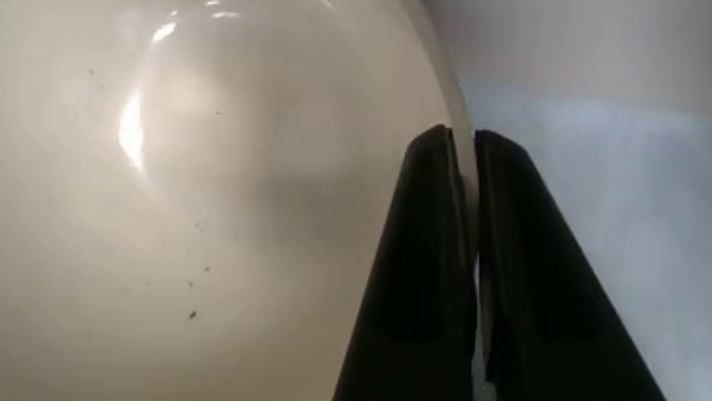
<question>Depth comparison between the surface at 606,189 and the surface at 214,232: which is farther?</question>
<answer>the surface at 606,189</answer>
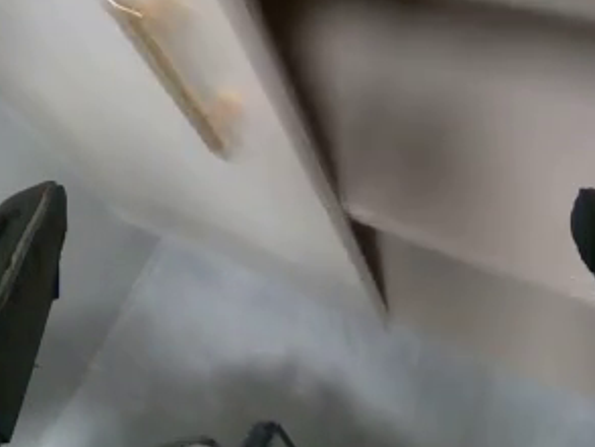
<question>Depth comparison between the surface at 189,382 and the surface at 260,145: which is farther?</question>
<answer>the surface at 189,382</answer>
